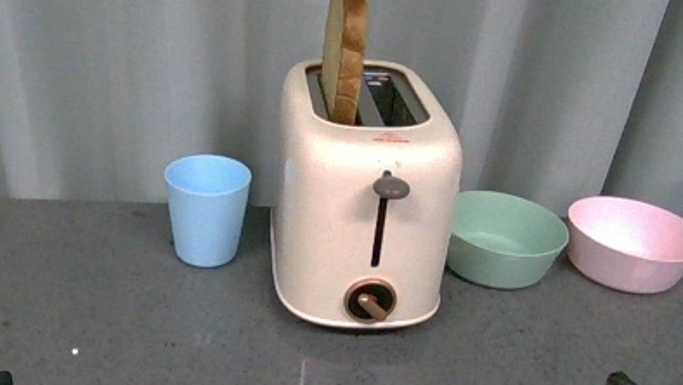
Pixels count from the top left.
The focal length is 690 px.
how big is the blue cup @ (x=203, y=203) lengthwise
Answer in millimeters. It's about 103 millimeters long.
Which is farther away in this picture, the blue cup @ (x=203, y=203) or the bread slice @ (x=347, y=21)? The blue cup lies farther out.
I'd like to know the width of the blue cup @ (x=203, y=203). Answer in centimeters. 6 centimeters, roughly.
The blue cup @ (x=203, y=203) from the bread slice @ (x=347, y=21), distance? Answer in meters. My estimate is 0.19 meters.
